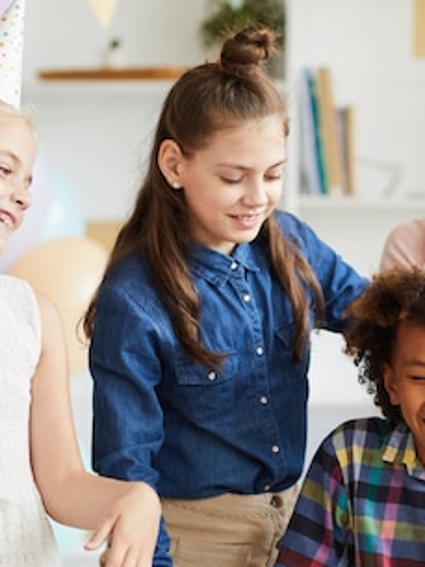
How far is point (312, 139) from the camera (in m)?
3.811
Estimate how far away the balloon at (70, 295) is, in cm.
336.3
